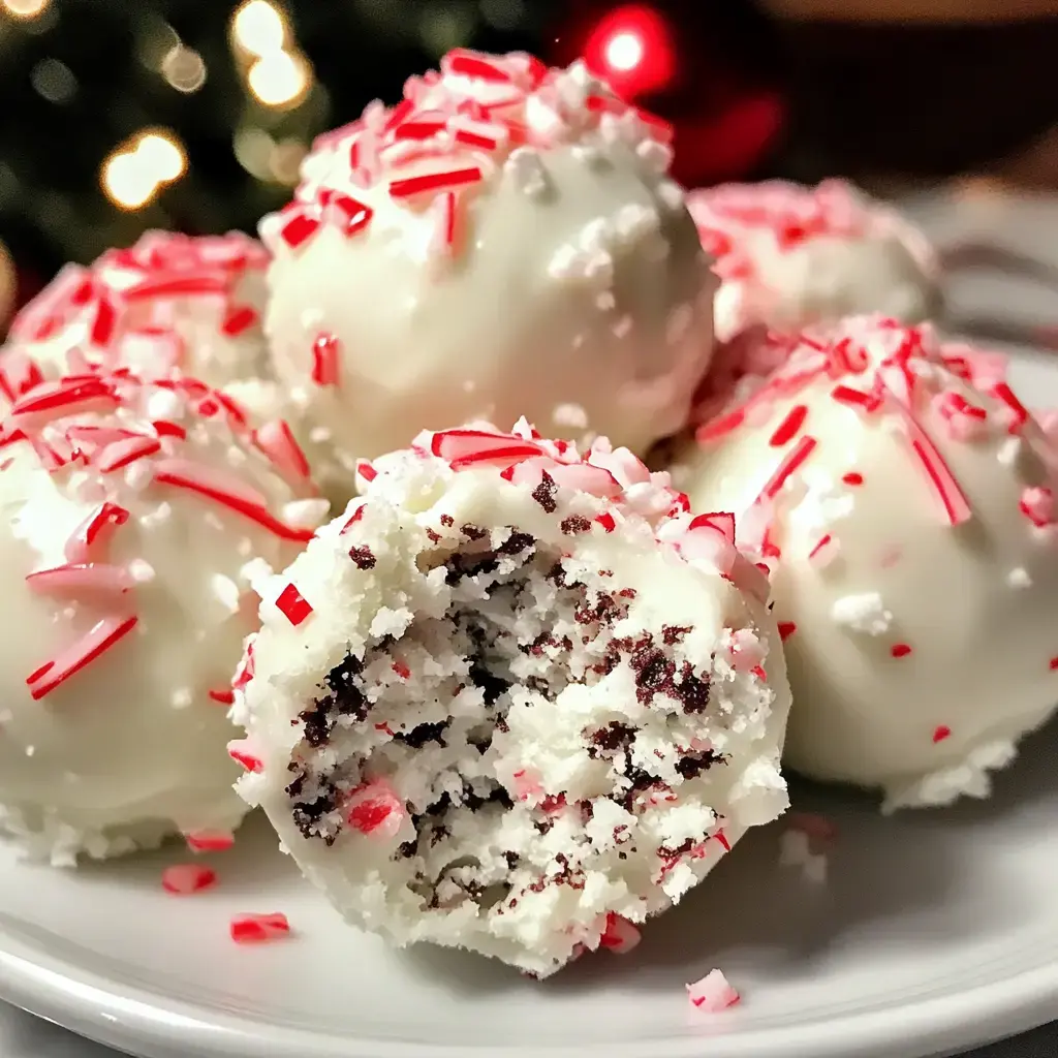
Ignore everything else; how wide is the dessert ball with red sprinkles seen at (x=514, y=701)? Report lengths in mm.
roughly 37 mm

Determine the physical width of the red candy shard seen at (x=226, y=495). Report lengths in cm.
The red candy shard seen at (x=226, y=495): about 0.2 cm.

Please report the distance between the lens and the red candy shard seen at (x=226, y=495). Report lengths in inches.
The depth is 5.4 in.

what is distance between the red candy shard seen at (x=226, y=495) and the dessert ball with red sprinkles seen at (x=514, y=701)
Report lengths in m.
0.028 m or so.

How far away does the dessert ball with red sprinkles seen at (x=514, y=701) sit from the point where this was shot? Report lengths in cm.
Estimated at 12.5 cm.

